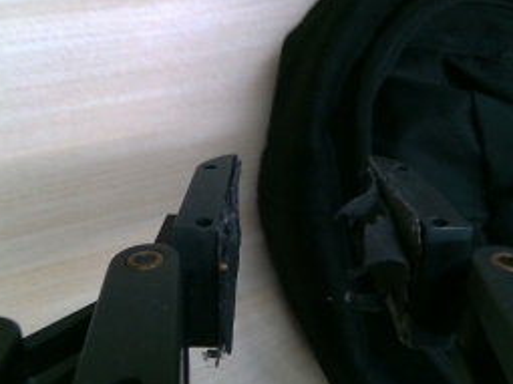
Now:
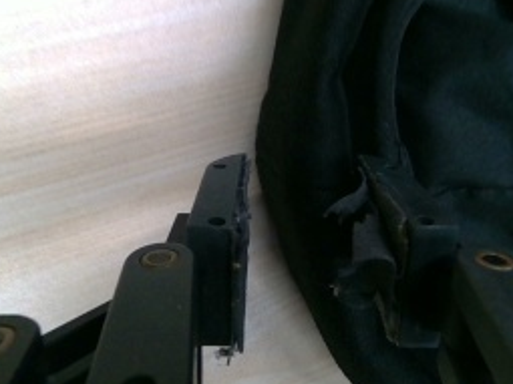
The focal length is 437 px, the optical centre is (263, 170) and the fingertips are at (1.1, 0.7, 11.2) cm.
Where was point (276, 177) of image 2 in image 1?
[277, 209]
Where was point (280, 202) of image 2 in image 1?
[281, 228]
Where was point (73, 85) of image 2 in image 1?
[103, 140]
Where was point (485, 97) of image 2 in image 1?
[443, 145]
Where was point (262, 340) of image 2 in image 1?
[250, 362]
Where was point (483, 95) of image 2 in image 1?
[441, 143]
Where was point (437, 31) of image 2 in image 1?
[400, 95]
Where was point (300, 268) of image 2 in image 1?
[298, 287]
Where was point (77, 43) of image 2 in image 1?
[108, 106]
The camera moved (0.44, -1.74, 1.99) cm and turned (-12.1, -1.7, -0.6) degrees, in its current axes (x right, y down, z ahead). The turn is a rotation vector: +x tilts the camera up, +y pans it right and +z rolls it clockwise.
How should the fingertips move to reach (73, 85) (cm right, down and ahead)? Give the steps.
In image 1: (103, 140)
Lens distortion: small
Corrected for the turn = (103, 140) rotated by (12.1, 1.7, 0.6) degrees = (113, 44)
Parallax in y = 44 - 85 = -41 px
Pixels from centre = 44 - 170 = -126 px
Depth = (focal length · move down - pixels from centre · move ahead) / parallax = (437 · (-1.74) - (-126) · 1.99) / (-41) = (-760.38 - (-250.74)) / (-41) = -509.64 / (-41) = 12.4 cm
Right of the camera = (x - centre x) · depth / focal length = (73 - 263) · 12.4 / 437 = -5.4 cm
Down from the camera = (y - centre y) · depth / focal length = (85 - 170) · 12.4 / 437 = -2.4 cm
Offset = (right, down, depth) - fingertips = (-5.4, -2.4, 12.4) - (1.1, 0.7, 11.2) = (-6.5, -3.1, 1.2) cm
Is that point where the fingertips would close? no
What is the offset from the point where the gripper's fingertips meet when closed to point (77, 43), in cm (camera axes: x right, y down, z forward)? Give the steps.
In image 1: (108, 106)
Lens distortion: small
Corrected for the turn = (108, 106) rotated by (12.1, 1.7, 0.6) degrees = (116, 7)
Parallax in x = 116 - 77 = 39 px
Pixels from centre = 116 - 263 = -147 px
Depth = (focal length · move right - pixels from centre · move ahead) / parallax = (437 · 0.44 - (-147) · 1.99) / 39 = (192.28 - (-292.53)) / 39 = 484.81 / 39 = 12.4 cm
Right of the camera = (x - centre x) · depth / focal length = (77 - 263) · 12.4 / 437 = -5.3 cm
Down from the camera = (y - centre y) · depth / focal length = (43 - 170) · 12.4 / 437 = -3.6 cm
Offset = (right, down, depth) - fingertips = (-5.3, -3.6, 12.4) - (1.1, 0.7, 11.2) = (-6.4, -4.3, 1.2) cm
Is that point where the fingertips would close? no
